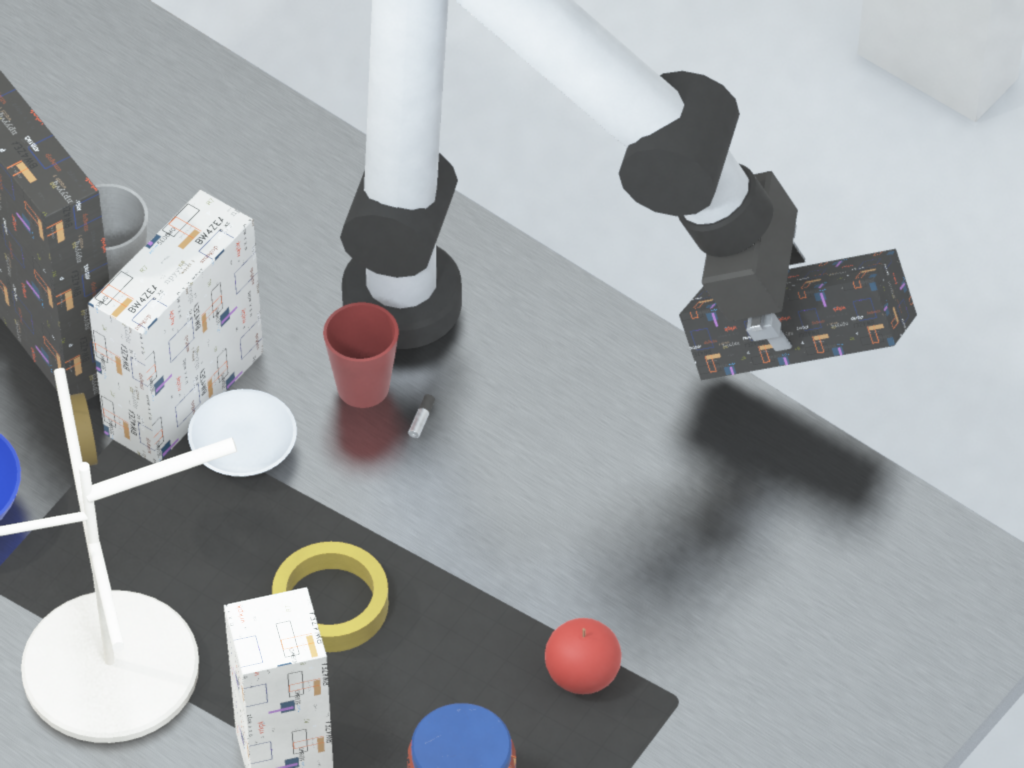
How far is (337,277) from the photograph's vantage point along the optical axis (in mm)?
3857

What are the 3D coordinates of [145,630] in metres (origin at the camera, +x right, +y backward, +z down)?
(-0.316, -3.600, 0.212)

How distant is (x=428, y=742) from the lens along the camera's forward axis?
11.265 ft

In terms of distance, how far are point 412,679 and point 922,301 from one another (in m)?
1.244

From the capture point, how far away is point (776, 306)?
360.0 centimetres

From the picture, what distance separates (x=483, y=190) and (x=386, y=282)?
39.16 inches

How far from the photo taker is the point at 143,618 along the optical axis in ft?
11.835

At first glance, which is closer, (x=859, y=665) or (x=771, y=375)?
(x=859, y=665)

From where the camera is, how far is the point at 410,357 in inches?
149.62

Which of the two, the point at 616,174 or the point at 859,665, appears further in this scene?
the point at 616,174

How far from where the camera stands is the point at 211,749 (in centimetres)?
354.3

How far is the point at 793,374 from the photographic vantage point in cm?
458.8

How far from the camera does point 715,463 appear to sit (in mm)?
3728

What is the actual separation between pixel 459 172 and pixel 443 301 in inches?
38.73

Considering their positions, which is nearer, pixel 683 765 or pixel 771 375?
pixel 683 765

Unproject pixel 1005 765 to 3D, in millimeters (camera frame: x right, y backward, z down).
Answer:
(505, -4279, 390)

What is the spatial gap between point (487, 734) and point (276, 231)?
65.5 centimetres
